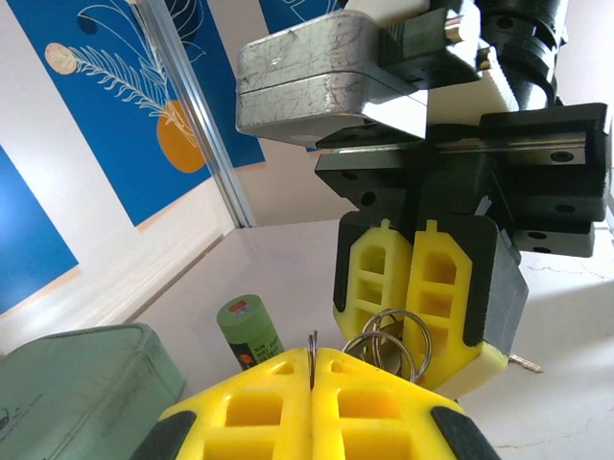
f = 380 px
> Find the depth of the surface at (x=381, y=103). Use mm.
approximately 92 mm
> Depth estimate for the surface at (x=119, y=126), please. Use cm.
approximately 71.7 cm
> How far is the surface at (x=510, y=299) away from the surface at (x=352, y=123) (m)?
approximately 0.082 m
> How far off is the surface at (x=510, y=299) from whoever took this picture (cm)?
approximately 12.6 cm
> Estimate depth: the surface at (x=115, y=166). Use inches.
approximately 27.6 in
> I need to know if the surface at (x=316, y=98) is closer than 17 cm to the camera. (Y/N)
Y
